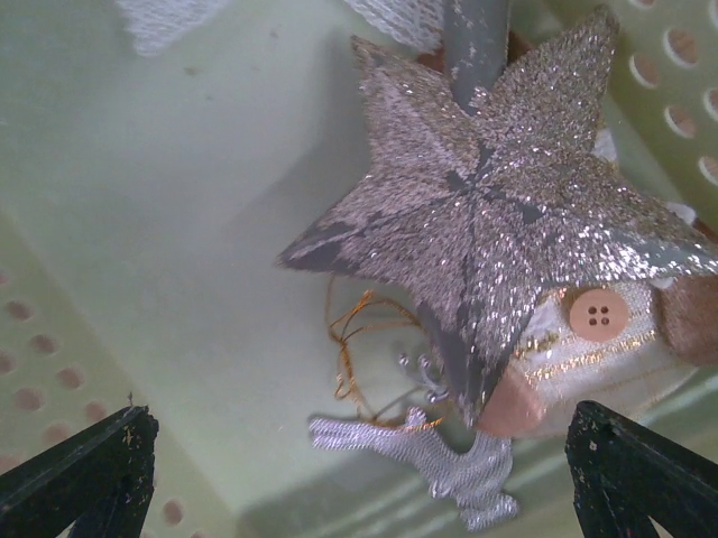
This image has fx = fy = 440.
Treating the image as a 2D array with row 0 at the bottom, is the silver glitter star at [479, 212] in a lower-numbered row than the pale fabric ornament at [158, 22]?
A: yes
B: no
A
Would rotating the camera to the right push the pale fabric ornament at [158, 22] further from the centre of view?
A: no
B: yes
B
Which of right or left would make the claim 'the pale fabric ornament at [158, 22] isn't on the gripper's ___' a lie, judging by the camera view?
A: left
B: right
A
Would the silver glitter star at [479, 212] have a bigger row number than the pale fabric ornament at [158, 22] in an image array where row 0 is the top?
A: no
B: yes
B
